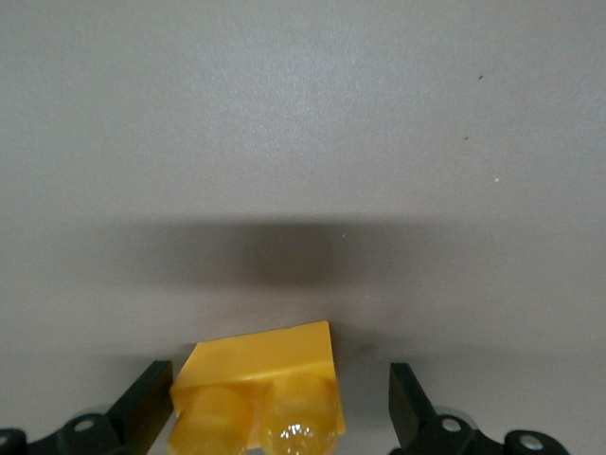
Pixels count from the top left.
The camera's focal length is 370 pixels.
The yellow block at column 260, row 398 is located 3.1 centimetres from the end effector's fingertips.
